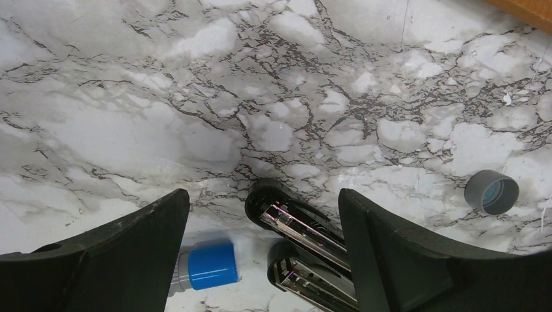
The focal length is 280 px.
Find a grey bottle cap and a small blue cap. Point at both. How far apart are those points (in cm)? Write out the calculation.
Grey bottle cap: at (491, 192), depth: about 22.4 cm
Small blue cap: at (211, 260), depth: about 19.0 cm
Offset across the image: about 22.0 cm
Depth offset = 22.4 - 19.0 = 3.4 cm
Straight-line distance = sqrt(offset across the image^2 + depth offset^2) = sqrt(22.0^2 + 3.4^2) = 22.3 cm
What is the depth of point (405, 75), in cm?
18.9
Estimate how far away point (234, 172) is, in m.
0.194
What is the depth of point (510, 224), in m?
0.240
